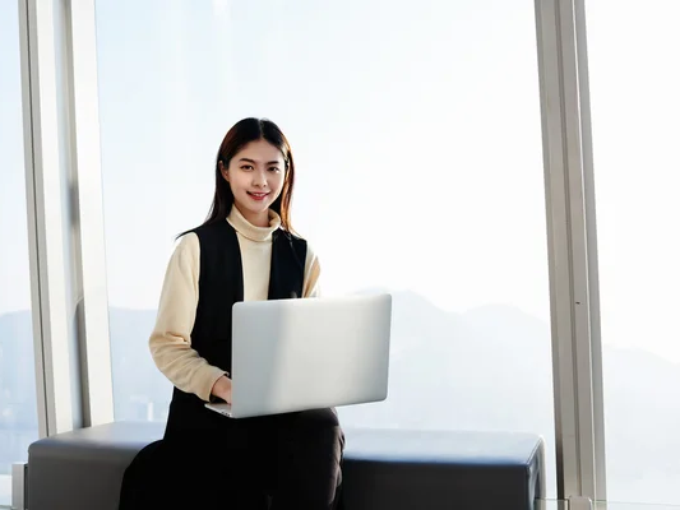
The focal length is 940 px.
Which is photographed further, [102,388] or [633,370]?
[102,388]

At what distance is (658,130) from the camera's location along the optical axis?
7.65 feet

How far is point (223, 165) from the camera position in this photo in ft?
7.50

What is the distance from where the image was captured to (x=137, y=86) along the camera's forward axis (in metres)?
2.97

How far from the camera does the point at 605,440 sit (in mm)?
2376

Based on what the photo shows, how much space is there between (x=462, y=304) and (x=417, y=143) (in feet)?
1.53

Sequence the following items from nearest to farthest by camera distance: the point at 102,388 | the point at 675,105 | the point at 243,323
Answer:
the point at 243,323 < the point at 675,105 < the point at 102,388

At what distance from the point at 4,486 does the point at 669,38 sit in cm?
237

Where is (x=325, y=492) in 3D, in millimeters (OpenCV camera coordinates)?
(-30, 508, 2008)

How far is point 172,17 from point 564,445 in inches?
68.1

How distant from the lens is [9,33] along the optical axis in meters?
2.99

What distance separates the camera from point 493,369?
8.36ft

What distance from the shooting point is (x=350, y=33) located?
272cm

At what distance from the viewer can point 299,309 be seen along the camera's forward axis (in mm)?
1897

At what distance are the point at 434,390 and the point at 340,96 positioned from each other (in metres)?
0.89

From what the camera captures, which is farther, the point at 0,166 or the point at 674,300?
the point at 0,166

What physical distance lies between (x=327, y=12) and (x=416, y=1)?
28 cm

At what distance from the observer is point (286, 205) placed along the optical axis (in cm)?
235

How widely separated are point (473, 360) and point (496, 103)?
0.70 metres

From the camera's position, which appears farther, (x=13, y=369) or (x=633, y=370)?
(x=13, y=369)

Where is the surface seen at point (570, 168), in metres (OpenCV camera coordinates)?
(0.57, -0.21, 2.33)

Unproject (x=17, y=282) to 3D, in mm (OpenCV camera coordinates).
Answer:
(-1035, 88, 3019)

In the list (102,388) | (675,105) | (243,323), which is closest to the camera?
(243,323)
